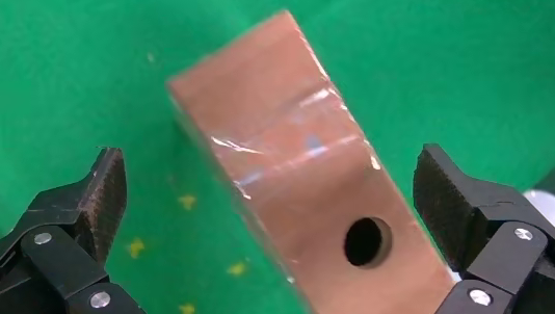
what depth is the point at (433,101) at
0.435 m

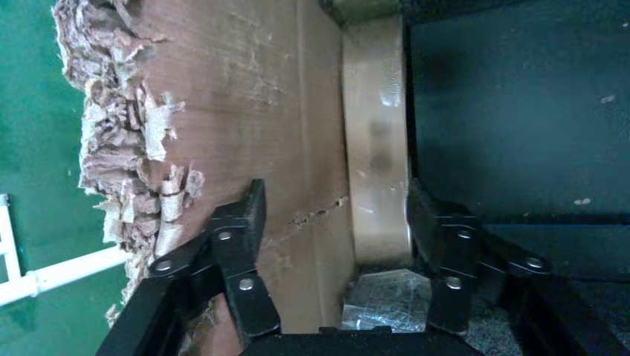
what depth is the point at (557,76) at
0.277 m

